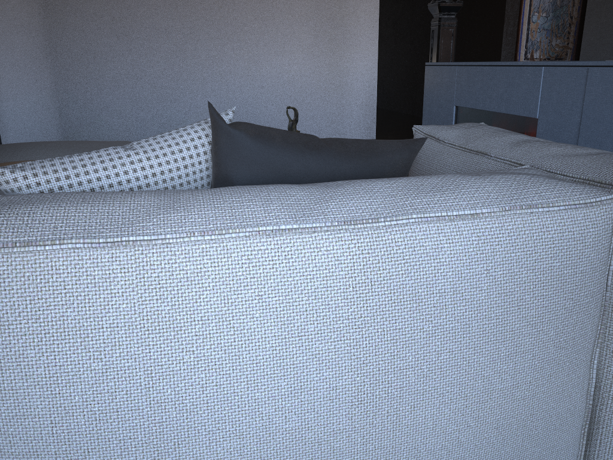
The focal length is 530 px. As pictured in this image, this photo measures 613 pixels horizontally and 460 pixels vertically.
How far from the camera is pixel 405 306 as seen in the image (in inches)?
30.7

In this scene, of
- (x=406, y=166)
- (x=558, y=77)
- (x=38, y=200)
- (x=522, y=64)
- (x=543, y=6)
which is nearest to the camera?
(x=38, y=200)

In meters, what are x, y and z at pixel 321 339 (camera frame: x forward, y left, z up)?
(0.76, -0.02, -0.15)

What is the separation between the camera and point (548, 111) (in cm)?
257

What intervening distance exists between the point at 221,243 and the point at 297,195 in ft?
0.53

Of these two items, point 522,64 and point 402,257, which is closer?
point 402,257

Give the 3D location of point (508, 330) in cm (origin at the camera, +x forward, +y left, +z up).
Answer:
(83, -32, -15)

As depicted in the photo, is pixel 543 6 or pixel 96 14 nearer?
pixel 96 14

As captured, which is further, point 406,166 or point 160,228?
point 406,166

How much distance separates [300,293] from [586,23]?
5.86 meters

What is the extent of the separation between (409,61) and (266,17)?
3873 millimetres

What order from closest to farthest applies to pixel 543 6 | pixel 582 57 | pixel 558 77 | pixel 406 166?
pixel 406 166 < pixel 558 77 < pixel 582 57 < pixel 543 6

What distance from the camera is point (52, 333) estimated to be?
0.69 meters

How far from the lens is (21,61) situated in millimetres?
5154

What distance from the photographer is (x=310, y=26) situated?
18.5 feet

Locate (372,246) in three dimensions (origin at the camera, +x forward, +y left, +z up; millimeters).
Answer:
(767, -95, -19)

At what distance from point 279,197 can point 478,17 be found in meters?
6.71

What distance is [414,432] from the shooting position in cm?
82

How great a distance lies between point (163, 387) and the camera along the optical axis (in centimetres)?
72

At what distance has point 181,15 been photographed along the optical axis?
533 centimetres

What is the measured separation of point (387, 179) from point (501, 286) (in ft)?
0.84

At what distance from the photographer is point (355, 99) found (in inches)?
235

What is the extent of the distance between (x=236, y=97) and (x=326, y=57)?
107 centimetres
